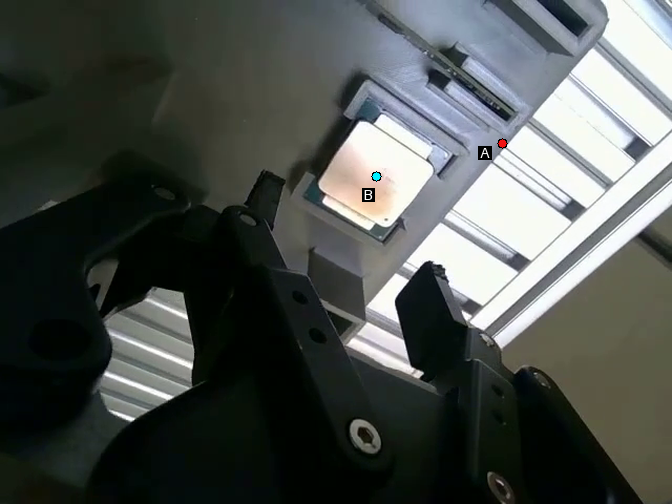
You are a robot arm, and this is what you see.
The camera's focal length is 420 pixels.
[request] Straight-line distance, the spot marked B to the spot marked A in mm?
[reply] roughly 63 mm
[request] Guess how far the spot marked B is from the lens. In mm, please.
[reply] roughly 187 mm
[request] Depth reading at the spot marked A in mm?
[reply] roughly 194 mm
